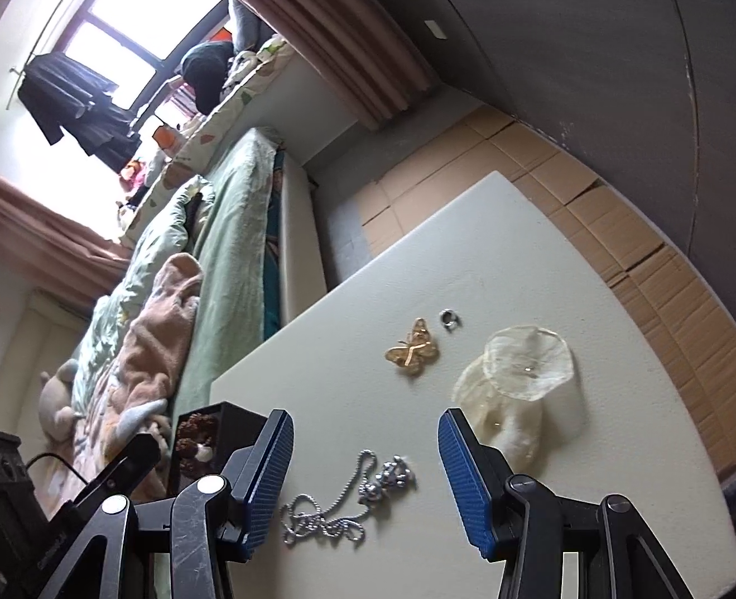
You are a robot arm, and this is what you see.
How far from the camera would you say the spot at (360, 234) is? -> The camera is 3.9 feet from the spot at (360, 234).
Identify whichever of the spot at (232, 125) and the spot at (359, 552) lies farther from the camera. -> The spot at (232, 125) lies farther out.
What's the distance to the spot at (404, 271) from the camera position? -> 1.0 feet or so.
